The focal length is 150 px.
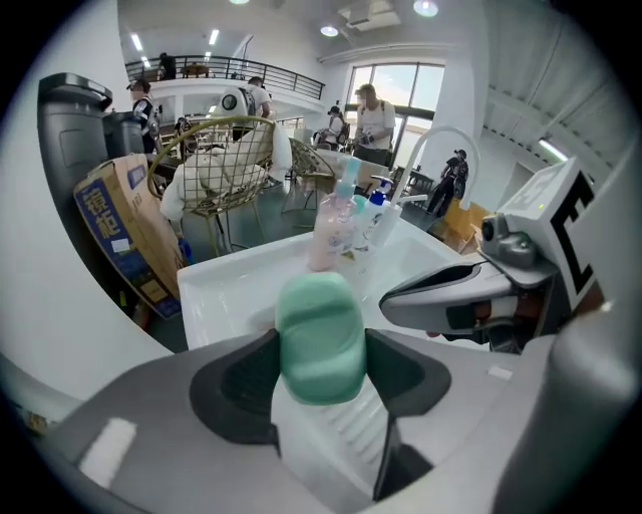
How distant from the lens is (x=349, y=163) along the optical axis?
174 millimetres

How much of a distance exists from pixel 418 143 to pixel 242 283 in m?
0.463

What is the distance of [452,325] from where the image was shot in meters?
0.082

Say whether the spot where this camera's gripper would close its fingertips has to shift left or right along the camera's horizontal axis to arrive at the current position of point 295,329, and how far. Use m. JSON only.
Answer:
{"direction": "left", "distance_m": 0.023}

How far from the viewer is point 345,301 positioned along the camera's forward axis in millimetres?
89

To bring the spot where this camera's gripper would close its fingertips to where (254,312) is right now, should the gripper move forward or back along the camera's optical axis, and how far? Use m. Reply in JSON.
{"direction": "forward", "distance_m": 0.090}

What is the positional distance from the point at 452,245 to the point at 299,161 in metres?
3.085

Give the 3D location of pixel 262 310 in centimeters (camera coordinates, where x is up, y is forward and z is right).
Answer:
(-7.8, 20.8, -8.5)

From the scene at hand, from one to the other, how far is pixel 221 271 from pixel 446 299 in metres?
0.280

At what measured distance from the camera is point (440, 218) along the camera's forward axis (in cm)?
343.8

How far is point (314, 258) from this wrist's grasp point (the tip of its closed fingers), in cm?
16.7

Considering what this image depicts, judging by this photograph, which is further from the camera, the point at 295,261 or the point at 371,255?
the point at 371,255

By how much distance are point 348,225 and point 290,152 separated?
44.7 centimetres

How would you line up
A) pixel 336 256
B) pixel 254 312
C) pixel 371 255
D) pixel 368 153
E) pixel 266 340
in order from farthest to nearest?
1. pixel 368 153
2. pixel 371 255
3. pixel 336 256
4. pixel 254 312
5. pixel 266 340

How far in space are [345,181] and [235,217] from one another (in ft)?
5.083

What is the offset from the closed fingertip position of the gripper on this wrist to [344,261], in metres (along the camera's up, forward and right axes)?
(0.045, 0.220, 0.045)

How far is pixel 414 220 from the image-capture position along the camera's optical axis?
9.177 feet

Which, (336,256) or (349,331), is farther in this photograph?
(336,256)

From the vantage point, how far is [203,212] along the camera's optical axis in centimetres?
45.3

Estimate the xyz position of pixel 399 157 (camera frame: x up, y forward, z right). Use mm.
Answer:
(3323, 4129, 2608)

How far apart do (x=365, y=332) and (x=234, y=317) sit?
178 millimetres

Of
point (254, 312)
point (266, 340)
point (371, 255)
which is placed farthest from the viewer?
point (371, 255)

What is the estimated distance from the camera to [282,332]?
0.284 ft

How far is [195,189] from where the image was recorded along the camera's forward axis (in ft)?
1.178

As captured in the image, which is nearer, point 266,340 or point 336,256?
point 266,340

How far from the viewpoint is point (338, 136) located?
7.605ft

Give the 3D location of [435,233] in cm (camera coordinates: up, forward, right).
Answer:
(47.0, 249.4, 221.9)
